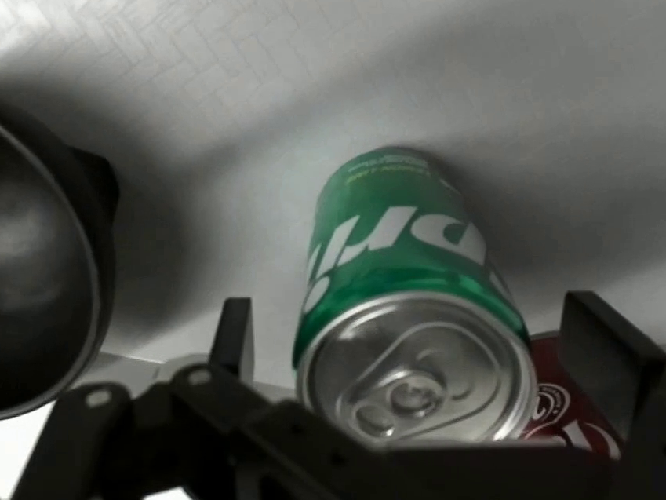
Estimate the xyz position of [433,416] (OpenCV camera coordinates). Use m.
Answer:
(0.024, 0.040, 0.139)

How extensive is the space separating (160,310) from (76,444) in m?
0.158

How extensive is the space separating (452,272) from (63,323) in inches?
6.17

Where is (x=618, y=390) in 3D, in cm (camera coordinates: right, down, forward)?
(6.4, 3.2, 13.3)

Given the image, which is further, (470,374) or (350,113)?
(350,113)

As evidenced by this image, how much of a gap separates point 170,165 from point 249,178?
0.031 meters

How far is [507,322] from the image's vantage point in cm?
12.7

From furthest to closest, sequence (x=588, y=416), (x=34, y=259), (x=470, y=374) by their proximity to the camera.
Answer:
1. (x=34, y=259)
2. (x=588, y=416)
3. (x=470, y=374)

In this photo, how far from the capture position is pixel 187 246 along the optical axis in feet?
0.760

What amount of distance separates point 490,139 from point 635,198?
6.0 cm

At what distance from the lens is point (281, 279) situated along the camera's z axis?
0.237 meters

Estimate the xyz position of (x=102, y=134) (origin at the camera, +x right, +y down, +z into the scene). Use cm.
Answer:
(-8.8, -4.4, 21.3)

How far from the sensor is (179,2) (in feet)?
0.635

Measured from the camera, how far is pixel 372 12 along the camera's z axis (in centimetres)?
19.5

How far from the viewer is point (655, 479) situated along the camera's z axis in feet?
0.258

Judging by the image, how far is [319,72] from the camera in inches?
7.99

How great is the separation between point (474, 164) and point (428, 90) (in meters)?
0.033

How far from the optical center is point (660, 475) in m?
0.080

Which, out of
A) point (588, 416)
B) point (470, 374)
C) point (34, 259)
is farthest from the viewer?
point (34, 259)

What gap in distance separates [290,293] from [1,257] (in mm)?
116

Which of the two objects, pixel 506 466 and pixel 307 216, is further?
pixel 307 216

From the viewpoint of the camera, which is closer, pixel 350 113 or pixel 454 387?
pixel 454 387

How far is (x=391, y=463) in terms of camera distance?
0.265 ft
